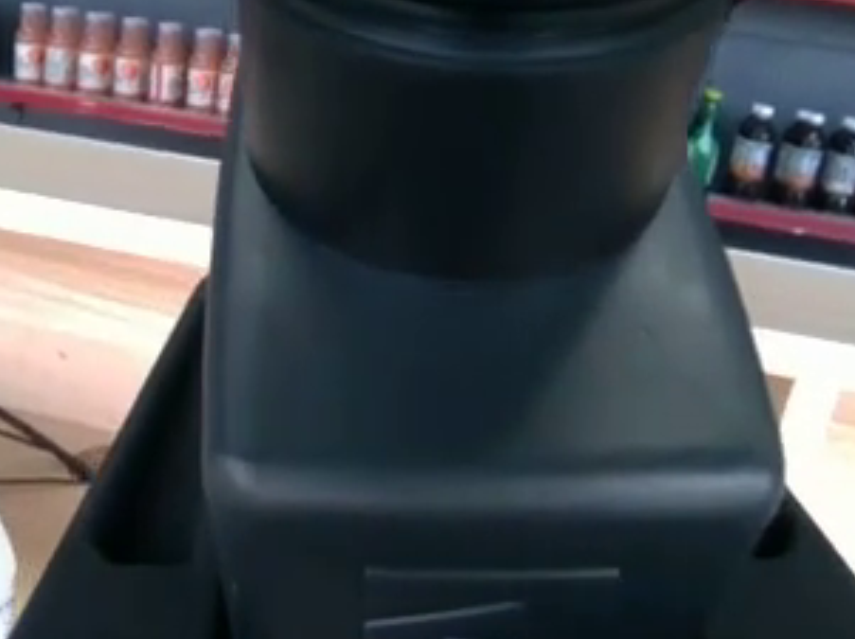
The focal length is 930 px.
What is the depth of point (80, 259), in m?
0.500
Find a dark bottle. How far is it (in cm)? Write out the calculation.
Pixel: (842, 171)
Endpoints: (836, 212), (851, 117)
Apparent size = sqrt((851 - 836)**2 + (212 - 117)**2) = 96 px
True size ~ 16.8 cm
Distance from the camera = focal length * true size / apparent size = 930 * 16.8 / 96 = 162.8 cm
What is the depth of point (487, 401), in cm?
6.3
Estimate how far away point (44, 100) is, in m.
1.753
